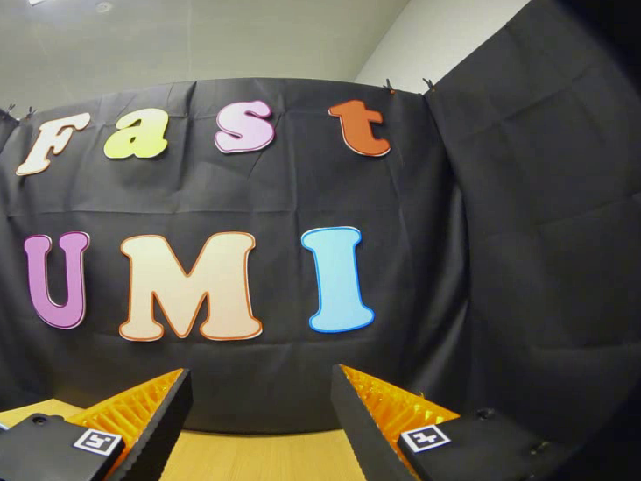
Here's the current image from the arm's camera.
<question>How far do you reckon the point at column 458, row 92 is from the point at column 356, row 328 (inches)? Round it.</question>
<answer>around 39in</answer>
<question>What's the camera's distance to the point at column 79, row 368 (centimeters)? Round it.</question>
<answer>around 47cm</answer>
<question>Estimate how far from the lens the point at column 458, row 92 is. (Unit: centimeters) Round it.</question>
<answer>around 82cm</answer>
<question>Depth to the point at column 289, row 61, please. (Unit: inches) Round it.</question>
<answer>around 70in</answer>
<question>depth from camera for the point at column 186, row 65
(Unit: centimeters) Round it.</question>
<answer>around 156cm</answer>
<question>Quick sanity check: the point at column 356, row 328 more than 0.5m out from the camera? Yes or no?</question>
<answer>yes</answer>
